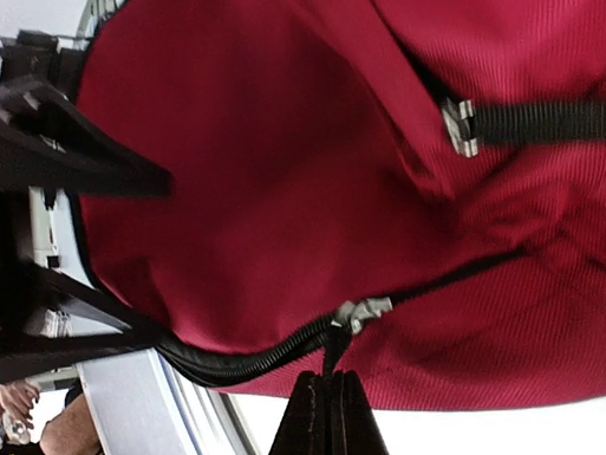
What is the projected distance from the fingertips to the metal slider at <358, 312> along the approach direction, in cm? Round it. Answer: Around 3 centimetres to go.
